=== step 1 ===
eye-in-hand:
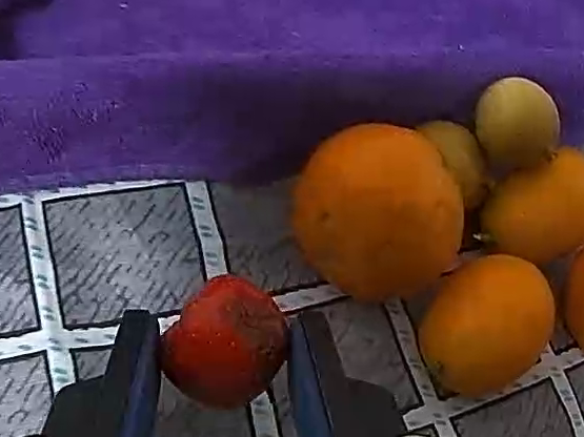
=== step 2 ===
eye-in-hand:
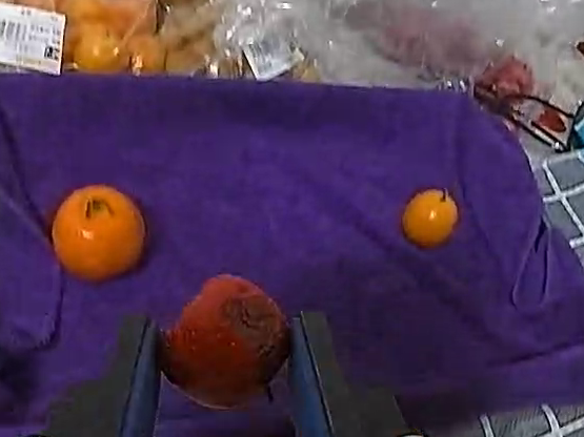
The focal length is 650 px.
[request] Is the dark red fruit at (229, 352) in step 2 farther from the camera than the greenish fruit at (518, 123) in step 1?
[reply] no
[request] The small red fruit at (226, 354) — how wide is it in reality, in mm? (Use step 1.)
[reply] 20 millimeters
